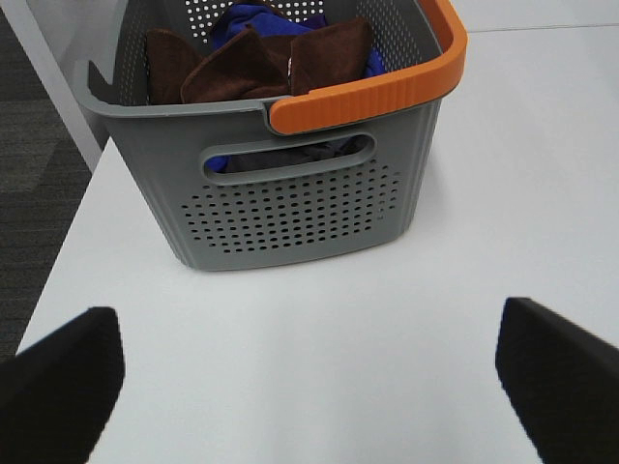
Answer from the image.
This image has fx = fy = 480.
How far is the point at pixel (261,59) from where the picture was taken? Maybe 47.8 cm.
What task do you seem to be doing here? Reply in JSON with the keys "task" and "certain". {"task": "possibly handling cloths in a laundry basket", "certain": false}
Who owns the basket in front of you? I can't tell who owns it from a photo.
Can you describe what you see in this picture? A grey plastic basket with an orange handle sits on a white surface, holding brown and blue cloths, with two dark gripper fingers at the lower left and right edges of the view.
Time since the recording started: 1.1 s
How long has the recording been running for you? 1.1 seconds
